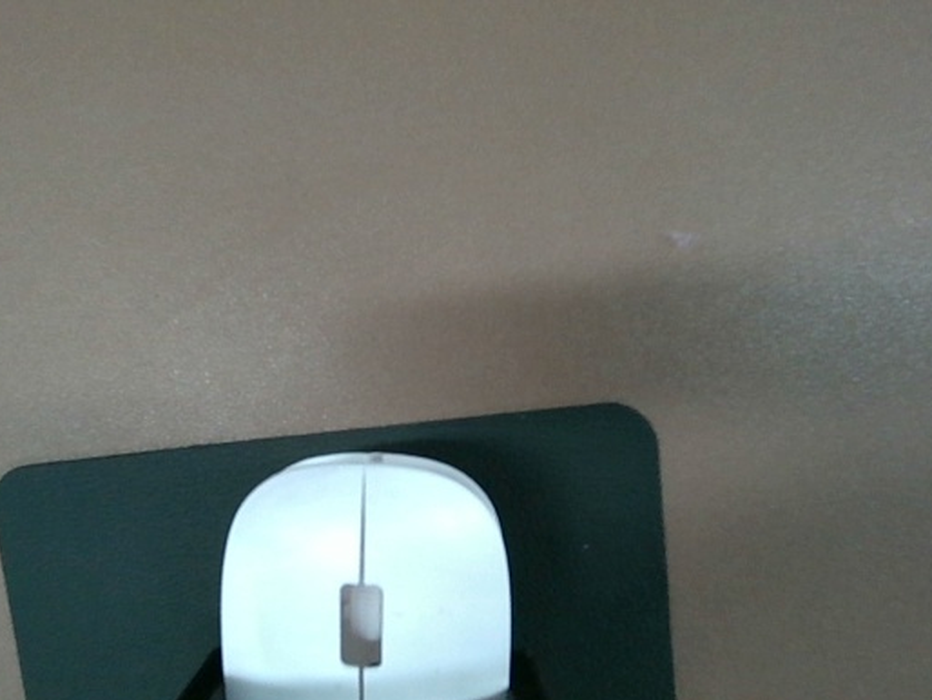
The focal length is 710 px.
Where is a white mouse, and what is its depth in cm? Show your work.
Position in the image: (365, 566)
Edges: (223, 661), (508, 661)
Size in the image = 508 - 223 = 285 px
Physical size ~ 5.4 cm
Distance = focal length * physical size / size in the image = 710 * 5.4 / 285 = 13.5 cm
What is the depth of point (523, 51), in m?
0.156
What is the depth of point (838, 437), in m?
0.159
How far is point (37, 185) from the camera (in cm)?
16.7
